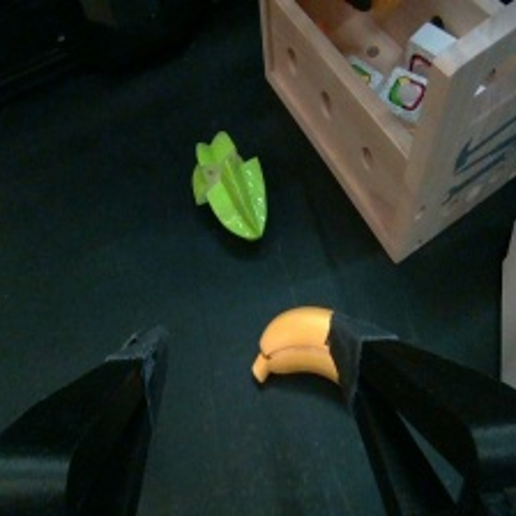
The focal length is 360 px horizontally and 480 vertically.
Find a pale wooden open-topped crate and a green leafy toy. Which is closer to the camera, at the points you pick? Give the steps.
Pale wooden open-topped crate: pixel (408, 183), depth ≈ 23.7 cm
Green leafy toy: pixel (233, 187), depth ≈ 31.0 cm
Comparison: 23.7 < 31.0
Closer: pale wooden open-topped crate
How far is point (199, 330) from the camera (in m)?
0.303
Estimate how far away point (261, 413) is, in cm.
26.7
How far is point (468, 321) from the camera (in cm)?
26.3
